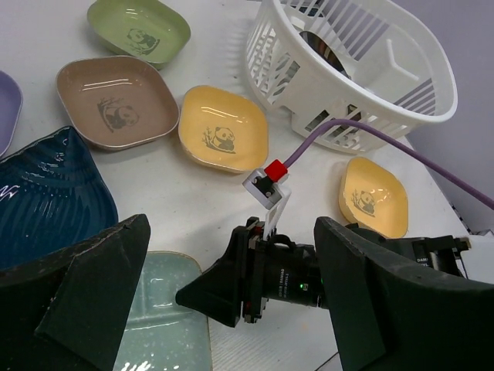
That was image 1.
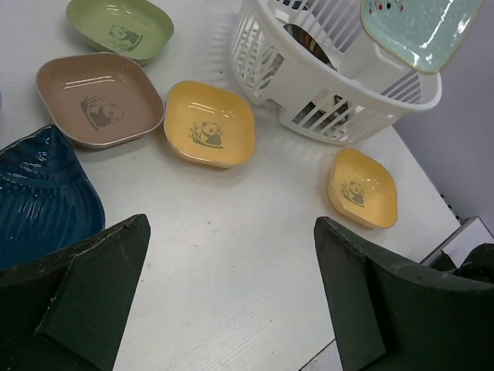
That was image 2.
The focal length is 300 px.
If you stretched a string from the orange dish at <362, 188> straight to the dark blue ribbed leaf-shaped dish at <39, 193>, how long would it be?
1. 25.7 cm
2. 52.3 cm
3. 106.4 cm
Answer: 2
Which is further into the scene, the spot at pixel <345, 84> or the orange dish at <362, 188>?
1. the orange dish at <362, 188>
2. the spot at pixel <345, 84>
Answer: 1
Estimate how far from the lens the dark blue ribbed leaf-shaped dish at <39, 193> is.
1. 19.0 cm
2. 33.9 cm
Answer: 2
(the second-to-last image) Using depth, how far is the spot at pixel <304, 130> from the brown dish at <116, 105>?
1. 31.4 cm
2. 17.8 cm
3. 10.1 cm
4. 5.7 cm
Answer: 1
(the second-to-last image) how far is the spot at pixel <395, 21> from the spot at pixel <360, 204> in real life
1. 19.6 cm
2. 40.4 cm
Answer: 2
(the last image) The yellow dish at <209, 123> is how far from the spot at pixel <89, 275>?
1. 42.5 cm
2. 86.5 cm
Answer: 1
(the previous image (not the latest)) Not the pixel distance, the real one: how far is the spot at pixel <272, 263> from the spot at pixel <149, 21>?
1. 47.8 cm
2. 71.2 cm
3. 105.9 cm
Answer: 1
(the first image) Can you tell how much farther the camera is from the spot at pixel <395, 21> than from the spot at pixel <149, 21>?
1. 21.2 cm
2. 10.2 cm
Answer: 2
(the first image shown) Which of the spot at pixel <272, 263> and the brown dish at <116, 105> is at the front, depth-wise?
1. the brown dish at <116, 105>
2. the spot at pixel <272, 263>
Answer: 2
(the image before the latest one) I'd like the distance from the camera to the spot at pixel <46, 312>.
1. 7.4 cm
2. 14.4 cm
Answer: 1
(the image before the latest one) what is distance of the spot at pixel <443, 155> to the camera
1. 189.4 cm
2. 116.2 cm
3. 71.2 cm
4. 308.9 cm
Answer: 3
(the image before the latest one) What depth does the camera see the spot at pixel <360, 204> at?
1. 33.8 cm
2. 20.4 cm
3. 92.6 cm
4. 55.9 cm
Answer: 4
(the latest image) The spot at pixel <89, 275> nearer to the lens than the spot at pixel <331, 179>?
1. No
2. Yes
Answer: 2
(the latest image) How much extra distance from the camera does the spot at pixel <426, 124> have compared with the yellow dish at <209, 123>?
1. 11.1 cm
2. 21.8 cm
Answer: 2
